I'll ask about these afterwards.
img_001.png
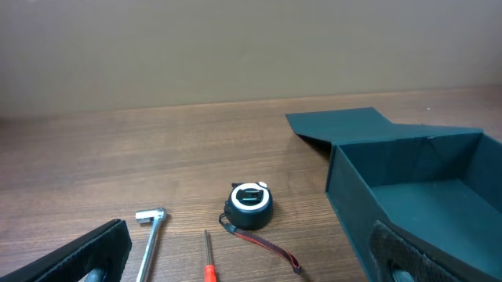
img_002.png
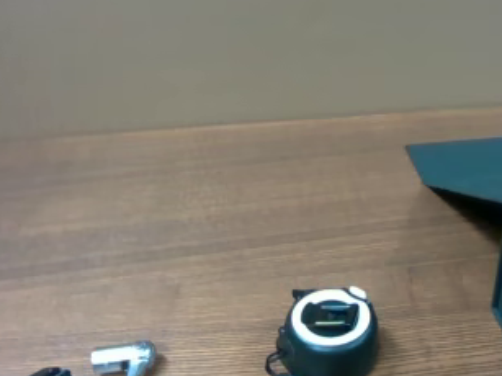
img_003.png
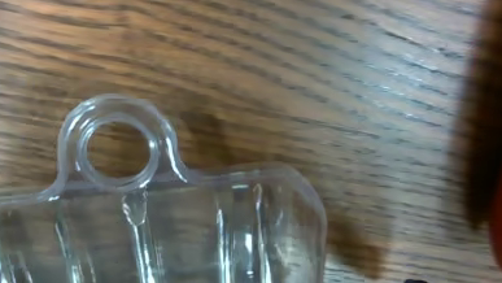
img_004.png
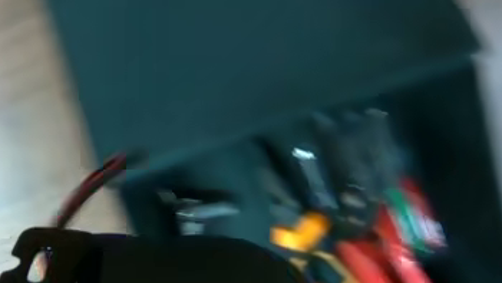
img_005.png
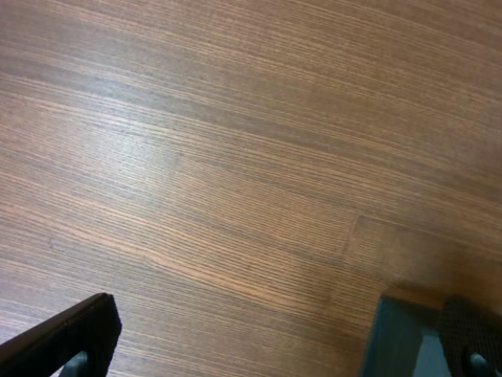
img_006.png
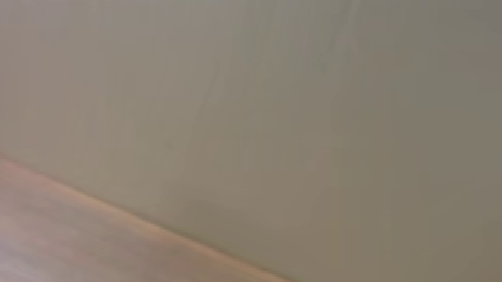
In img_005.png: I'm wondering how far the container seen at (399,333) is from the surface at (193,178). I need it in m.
roughly 0.207 m

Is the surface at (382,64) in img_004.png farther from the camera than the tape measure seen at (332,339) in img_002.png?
no

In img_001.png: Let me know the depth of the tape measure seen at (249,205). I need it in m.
roughly 0.290 m

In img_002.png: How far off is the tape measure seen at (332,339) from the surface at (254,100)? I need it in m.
roughly 0.384 m

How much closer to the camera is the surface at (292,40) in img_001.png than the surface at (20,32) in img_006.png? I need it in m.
0.256 m

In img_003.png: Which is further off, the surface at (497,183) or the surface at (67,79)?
the surface at (497,183)

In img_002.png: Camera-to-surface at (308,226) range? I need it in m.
roughly 0.432 m

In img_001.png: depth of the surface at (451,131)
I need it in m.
roughly 0.321 m

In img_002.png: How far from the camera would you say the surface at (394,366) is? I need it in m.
roughly 0.297 m

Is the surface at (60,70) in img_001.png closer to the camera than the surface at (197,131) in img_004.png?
no

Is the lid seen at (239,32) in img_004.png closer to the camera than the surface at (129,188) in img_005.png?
yes

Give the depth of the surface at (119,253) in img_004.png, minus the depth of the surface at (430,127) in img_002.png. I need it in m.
-0.483 m

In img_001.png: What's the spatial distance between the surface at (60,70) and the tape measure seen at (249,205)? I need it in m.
roughly 0.537 m

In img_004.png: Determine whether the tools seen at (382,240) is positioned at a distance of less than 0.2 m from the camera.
no

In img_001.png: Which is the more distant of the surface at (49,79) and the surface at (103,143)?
the surface at (49,79)

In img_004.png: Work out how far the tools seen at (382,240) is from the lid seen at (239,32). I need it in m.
roughly 0.152 m

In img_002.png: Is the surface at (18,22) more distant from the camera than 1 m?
no

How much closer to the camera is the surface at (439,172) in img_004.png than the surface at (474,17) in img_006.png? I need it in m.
0.246 m

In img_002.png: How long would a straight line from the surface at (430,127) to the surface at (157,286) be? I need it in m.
roughly 0.344 m

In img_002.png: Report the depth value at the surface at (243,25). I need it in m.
roughly 0.570 m

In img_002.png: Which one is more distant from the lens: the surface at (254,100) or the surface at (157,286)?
the surface at (254,100)

